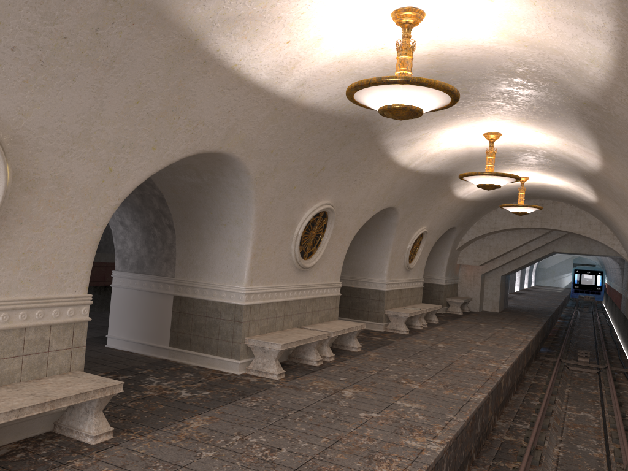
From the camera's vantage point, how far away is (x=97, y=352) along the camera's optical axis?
27.2 ft

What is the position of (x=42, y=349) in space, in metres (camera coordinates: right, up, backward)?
(-2.42, -1.02, -4.85)

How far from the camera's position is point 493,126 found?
8692mm

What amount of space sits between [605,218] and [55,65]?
48.9 feet

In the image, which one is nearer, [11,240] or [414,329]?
[11,240]

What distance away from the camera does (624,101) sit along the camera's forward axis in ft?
16.5

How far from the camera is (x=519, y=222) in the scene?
17.9 m

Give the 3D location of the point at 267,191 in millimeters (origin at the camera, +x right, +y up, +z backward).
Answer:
(-629, 604, -7383)

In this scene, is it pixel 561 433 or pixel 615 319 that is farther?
pixel 615 319

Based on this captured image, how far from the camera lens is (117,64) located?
4.38 meters

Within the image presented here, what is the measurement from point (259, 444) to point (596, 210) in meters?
13.2

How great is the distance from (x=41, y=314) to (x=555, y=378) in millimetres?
12581

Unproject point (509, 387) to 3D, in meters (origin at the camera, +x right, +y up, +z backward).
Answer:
(3.61, -2.81, -10.02)

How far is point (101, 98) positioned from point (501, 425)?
8528 millimetres

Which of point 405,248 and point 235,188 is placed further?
point 405,248

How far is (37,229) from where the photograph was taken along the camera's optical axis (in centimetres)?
466

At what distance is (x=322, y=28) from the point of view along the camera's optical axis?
5.04 metres

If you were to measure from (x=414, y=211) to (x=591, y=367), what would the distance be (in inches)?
340

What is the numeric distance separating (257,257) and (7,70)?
4478mm

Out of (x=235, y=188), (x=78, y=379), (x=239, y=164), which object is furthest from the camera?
(x=235, y=188)

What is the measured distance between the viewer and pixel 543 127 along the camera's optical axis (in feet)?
26.5

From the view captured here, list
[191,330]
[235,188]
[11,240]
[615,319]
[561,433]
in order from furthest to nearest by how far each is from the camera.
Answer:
[615,319], [561,433], [191,330], [235,188], [11,240]

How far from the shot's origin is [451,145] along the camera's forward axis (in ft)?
32.0
